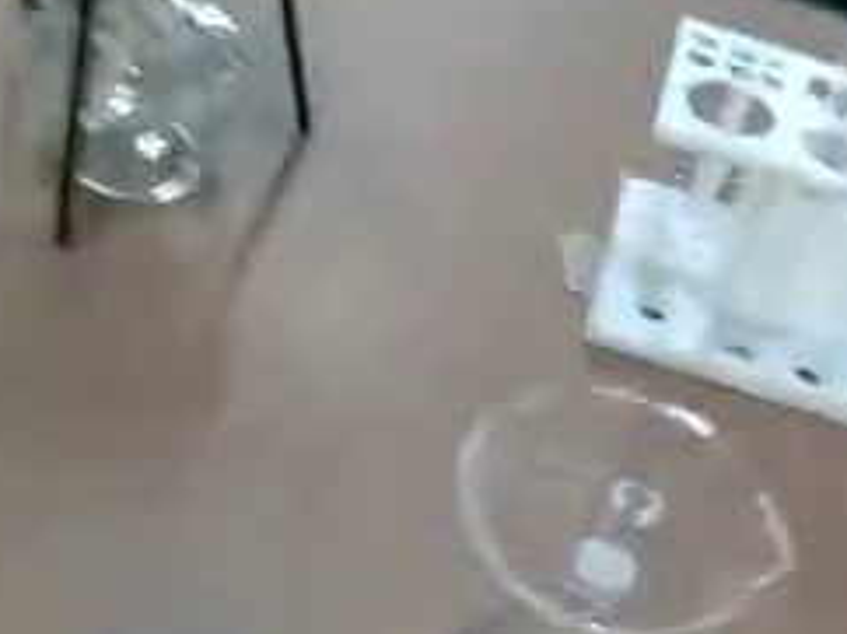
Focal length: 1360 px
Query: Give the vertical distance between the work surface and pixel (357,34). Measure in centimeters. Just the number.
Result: 0.0
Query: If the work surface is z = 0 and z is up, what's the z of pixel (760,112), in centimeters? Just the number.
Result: 9.7
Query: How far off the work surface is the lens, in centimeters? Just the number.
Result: 33.5
